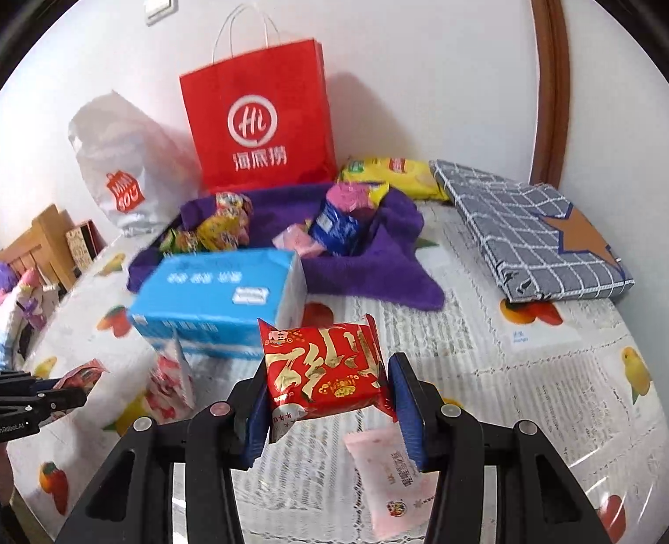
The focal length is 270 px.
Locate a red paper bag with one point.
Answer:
(261, 126)

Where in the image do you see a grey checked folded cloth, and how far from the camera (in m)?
[532,227], 0.315 m

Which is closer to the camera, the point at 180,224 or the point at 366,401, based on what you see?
the point at 366,401

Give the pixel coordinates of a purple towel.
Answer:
(374, 281)

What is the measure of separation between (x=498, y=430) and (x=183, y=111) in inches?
26.29

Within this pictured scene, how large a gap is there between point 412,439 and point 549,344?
0.696 ft

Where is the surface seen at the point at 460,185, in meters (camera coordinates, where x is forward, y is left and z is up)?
(0.350, -0.182, 0.129)

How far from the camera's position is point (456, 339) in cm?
21.1

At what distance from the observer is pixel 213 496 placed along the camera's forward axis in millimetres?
39

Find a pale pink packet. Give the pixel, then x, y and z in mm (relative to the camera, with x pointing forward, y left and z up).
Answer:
[392, 473], at (126, -35, -120)

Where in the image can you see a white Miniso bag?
(121, 176)

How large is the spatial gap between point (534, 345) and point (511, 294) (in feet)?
0.177

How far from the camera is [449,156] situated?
483 millimetres

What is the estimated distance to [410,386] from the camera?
83mm

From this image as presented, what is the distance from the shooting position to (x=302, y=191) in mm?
416

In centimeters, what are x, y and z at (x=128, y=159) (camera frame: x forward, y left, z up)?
(34.0, 35.8, 20.5)

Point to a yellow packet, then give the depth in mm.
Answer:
(392, 171), 429 mm

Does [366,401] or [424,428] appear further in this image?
[366,401]

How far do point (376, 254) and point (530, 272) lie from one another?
0.552 feet

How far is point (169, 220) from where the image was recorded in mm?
448

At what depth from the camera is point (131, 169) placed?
35.5cm

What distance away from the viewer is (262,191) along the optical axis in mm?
422

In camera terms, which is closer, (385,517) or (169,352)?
(385,517)
